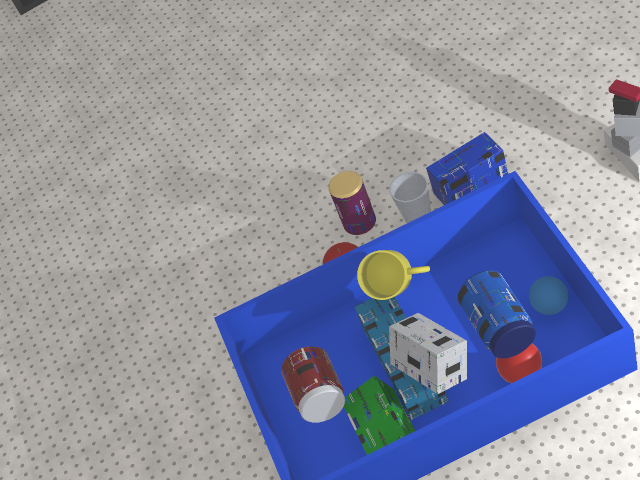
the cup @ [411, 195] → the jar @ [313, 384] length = 0.50 metres
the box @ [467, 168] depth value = 2.17 metres
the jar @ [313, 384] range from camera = 1.90 metres
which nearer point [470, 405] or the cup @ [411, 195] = point [470, 405]
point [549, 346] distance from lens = 1.98 metres
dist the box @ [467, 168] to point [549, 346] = 0.39 metres
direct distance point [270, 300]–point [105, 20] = 1.15 metres
